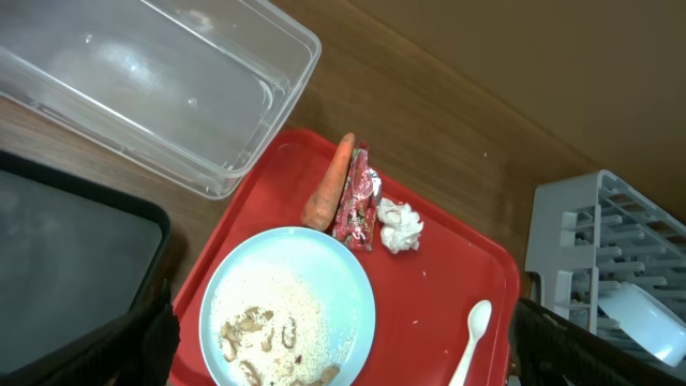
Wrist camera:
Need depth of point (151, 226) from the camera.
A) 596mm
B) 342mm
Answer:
B
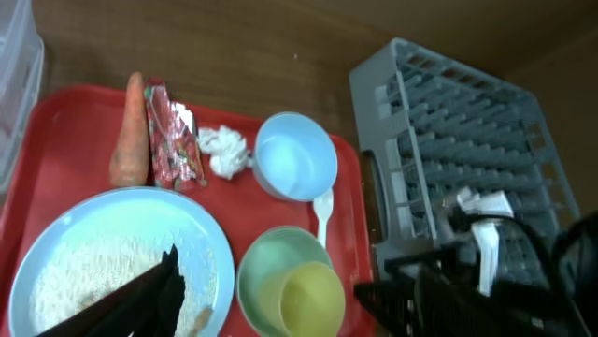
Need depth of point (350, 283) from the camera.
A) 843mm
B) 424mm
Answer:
B
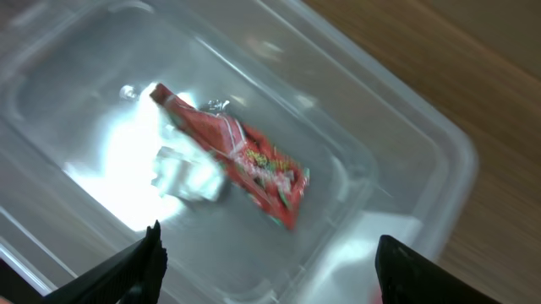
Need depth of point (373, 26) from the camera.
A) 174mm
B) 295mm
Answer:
B
